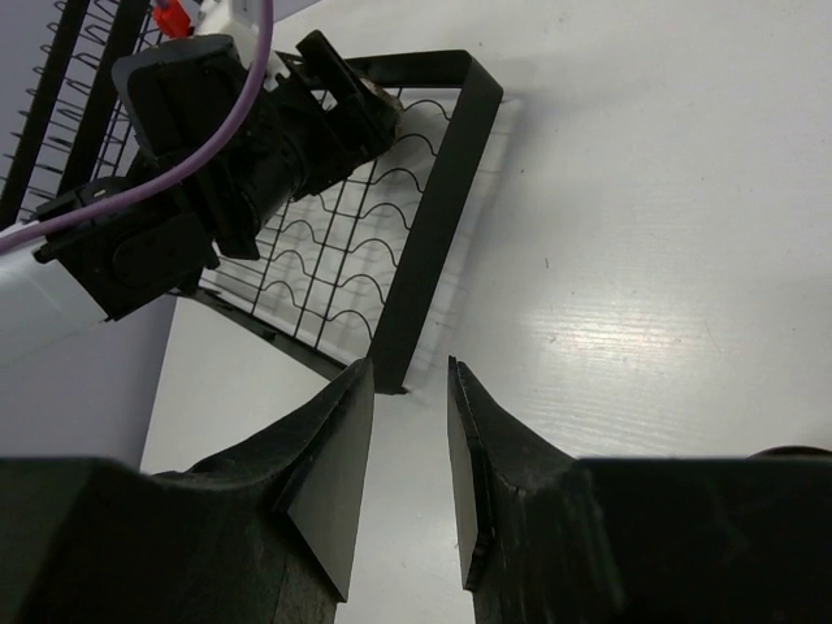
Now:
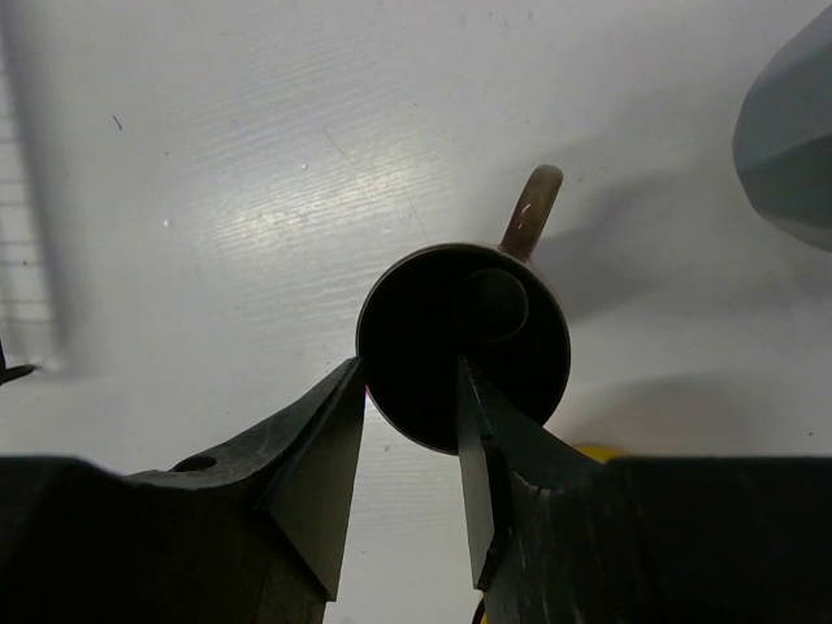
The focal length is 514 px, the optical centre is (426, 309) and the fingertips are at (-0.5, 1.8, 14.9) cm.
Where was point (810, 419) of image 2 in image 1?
out of view
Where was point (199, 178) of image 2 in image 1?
[589, 318]
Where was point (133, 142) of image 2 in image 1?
[552, 278]
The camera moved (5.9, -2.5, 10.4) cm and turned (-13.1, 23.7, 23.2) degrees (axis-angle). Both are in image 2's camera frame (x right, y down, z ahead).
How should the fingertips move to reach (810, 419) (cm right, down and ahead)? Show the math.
Match in image 1: out of view, so can't triangulate
Estimated depth ≈ 21.5 cm
Right of the camera ≈ 16.3 cm
Down from the camera ≈ 4.7 cm
From the fingertips = (right, down, depth) - fingertips = (16.3, 4.7, 21.5) - (-0.5, 1.8, 14.9) = (16.8, 2.9, 6.6) cm
Is that point where the fingertips would close? no
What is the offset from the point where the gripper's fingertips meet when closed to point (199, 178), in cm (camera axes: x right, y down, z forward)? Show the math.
Match in image 1: (589, 318)
Lens distortion: small
Without the rotation = (589, 318) rotated by (13.1, -23.7, -23.2) degrees = (344, 180)
Parallax in x = 344 - 199 = 145 px
Pixels from centre = 344 - 426 = -82 px
Depth = (focal length · move right - pixels from centre · move ahead) / parallax = (514 · 5.9 - (-82) · 10.4) / 145 = (3032.6 - (-852.8)) / 145 = 3885.4 / 145 = 26.8 cm
Right of the camera = (x - centre x) · depth / focal length = (199 - 426) · 26.8 / 514 = -11.8 cm
Down from the camera = (y - centre y) · depth / focal length = (178 - 309) · 26.8 / 514 = -6.8 cm
From the fingertips = (right, down, depth) - fingertips = (-11.8, -6.8, 26.8) - (-0.5, 1.8, 14.9) = (-11.3, -8.6, 11.9) cm
Is that point where the fingertips would close? no
